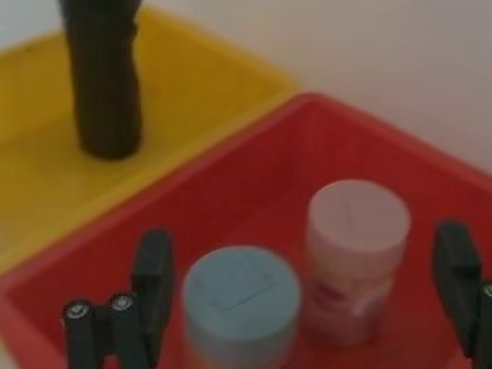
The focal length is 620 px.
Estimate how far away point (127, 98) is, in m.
0.433
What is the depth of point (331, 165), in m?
0.424
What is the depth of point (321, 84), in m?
0.519
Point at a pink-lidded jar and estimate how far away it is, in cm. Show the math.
Location: (359, 220)
Edge pixels: (350, 345), (362, 180)
Span in the image = √((362 - 350)² + (345 - 180)²) = 165 px
Real span ≈ 8.9 cm
Depth = focal length · real span / span in the image = 620 · 8.9 / 165 = 33.4 cm
